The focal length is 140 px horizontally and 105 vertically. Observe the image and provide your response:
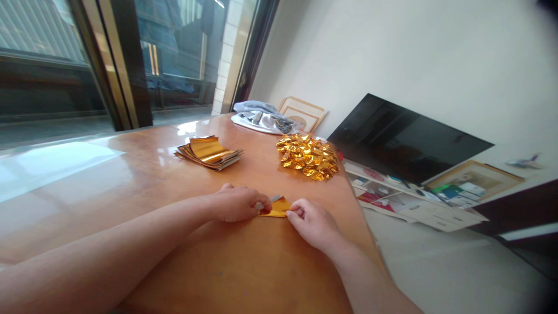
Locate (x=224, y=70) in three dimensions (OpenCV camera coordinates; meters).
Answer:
(-0.468, -1.005, 1.167)

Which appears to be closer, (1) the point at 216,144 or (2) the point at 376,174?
(1) the point at 216,144

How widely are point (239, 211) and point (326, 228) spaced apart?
160mm

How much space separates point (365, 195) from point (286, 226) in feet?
5.955

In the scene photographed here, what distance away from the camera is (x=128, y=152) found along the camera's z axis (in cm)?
35.5

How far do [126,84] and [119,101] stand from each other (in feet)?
0.389

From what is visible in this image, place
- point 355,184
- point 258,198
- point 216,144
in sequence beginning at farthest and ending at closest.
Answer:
1. point 355,184
2. point 216,144
3. point 258,198

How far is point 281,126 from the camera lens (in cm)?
90.3

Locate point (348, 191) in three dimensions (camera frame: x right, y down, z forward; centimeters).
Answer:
(25.7, 15.4, 52.5)

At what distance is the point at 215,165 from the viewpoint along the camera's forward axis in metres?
0.385

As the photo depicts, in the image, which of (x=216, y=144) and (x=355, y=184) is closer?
(x=216, y=144)

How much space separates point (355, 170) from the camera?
1446 millimetres

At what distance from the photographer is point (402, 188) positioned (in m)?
1.503

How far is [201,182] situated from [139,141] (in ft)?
0.898

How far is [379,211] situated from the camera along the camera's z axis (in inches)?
66.61

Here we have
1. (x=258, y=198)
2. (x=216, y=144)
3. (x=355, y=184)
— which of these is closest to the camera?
(x=258, y=198)

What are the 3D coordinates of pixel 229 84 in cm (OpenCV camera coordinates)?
(-44.4, -88.0, 120.4)

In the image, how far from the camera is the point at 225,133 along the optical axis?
4.630 feet

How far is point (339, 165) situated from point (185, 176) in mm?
683

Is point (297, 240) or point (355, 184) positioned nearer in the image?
point (297, 240)

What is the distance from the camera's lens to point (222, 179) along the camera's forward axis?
0.373 m

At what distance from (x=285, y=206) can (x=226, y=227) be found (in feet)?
0.480

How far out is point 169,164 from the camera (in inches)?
14.16
